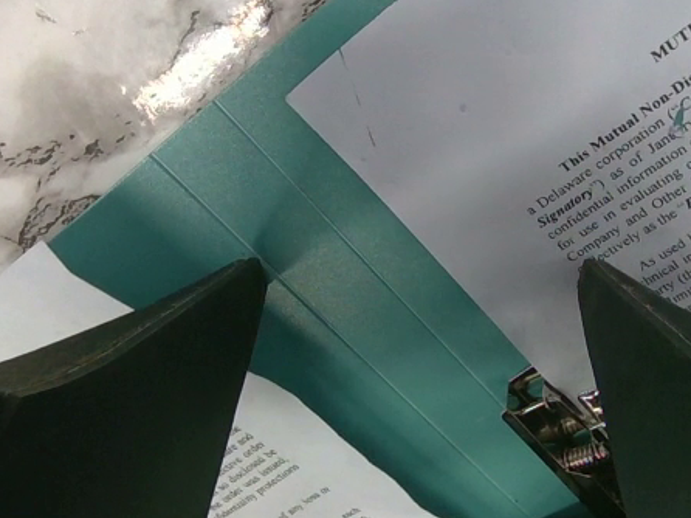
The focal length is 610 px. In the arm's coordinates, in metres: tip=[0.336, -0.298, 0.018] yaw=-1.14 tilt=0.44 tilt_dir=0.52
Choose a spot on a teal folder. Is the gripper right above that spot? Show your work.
Teal folder: at (323, 255)
Where the gripper would land: (409, 272)
Error right in the picture ≈ -0.021 m
Error up in the picture ≈ 0.004 m
Picture right, in the arm's axes = (cos(yaw), sin(yaw)) = (cos(-1.14), sin(-1.14)) = (0.418, -0.909)
Picture up, in the arm's axes = (-sin(yaw), cos(yaw)) = (0.909, 0.418)
Move = error right * picture right + error up * picture up = -0.021 * (0.418, -0.909) + 0.004 * (0.909, 0.418) = (-0.005, 0.021) m
Target = tip + move = (0.336, -0.298) + (-0.005, 0.021) = (0.331, -0.277) m
Length of the move = sqrt((-0.005)^2 + 0.021^2) = 0.022 m
Lined up (within 0.02 m)? 0.022 >= 0.02, so no
